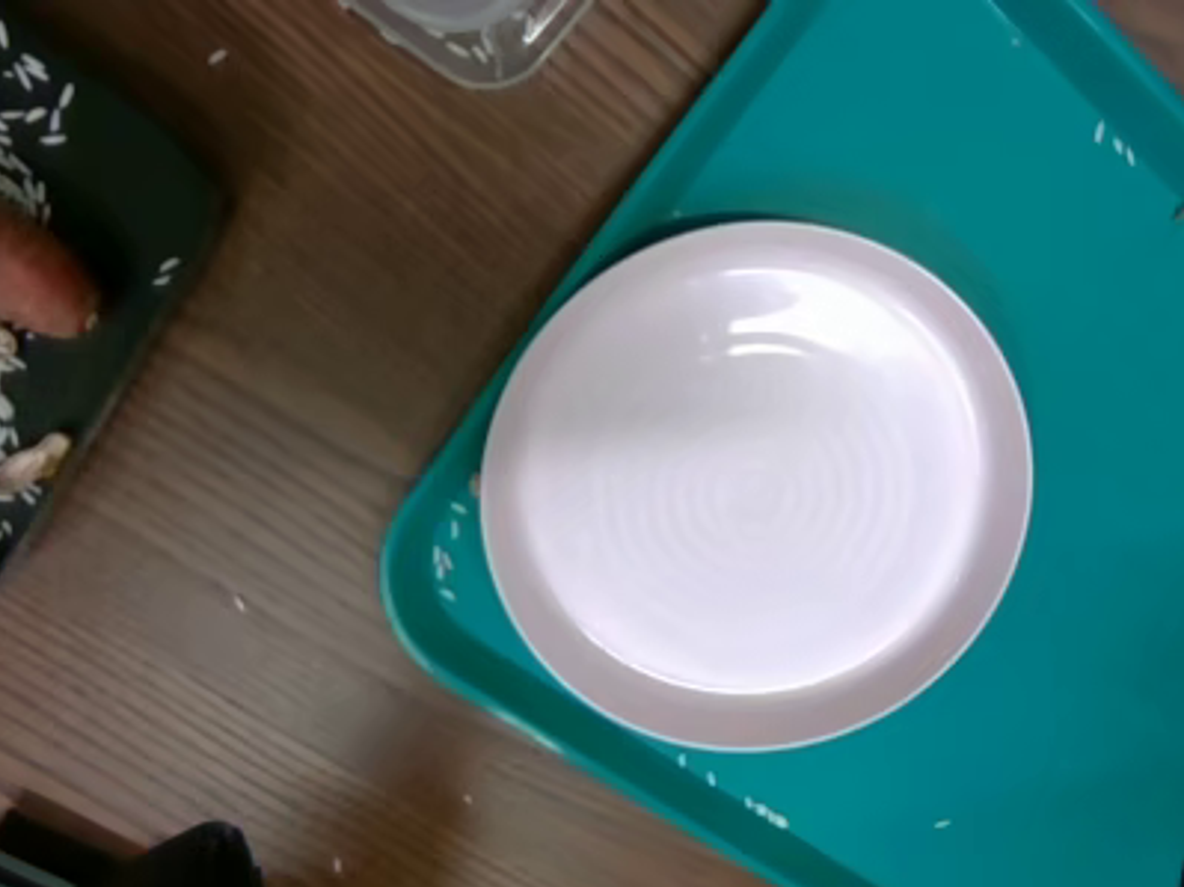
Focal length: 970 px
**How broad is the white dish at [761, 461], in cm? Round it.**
19 cm

